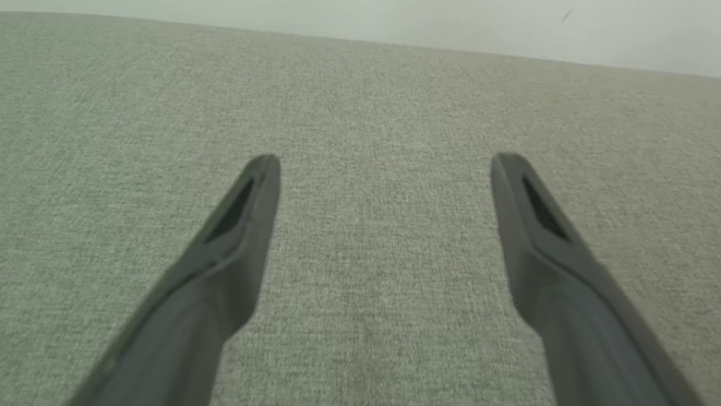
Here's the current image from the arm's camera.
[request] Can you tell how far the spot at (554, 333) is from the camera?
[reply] 3.0 inches, roughly.
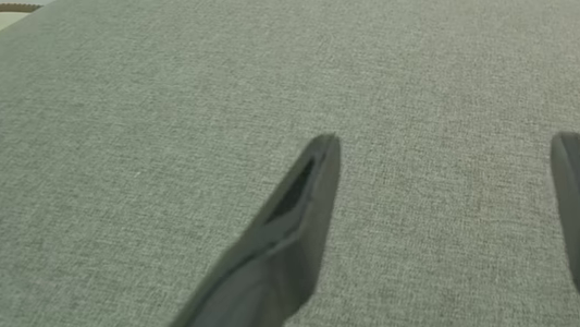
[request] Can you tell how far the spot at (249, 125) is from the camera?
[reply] 10.5 inches, roughly.
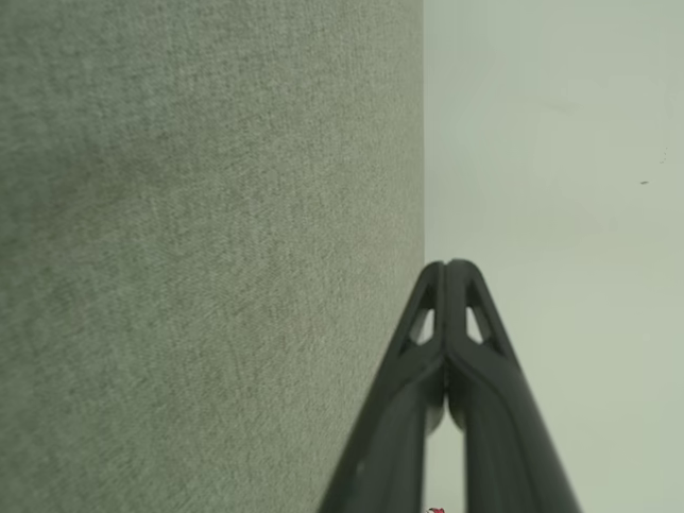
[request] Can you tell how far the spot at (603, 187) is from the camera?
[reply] 14.1 inches, roughly.
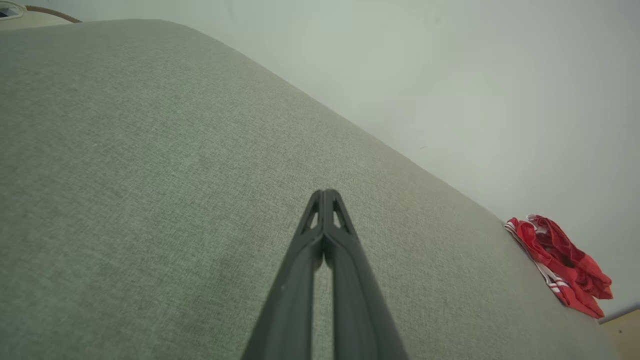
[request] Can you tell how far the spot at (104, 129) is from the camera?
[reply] 6.7 inches, roughly.
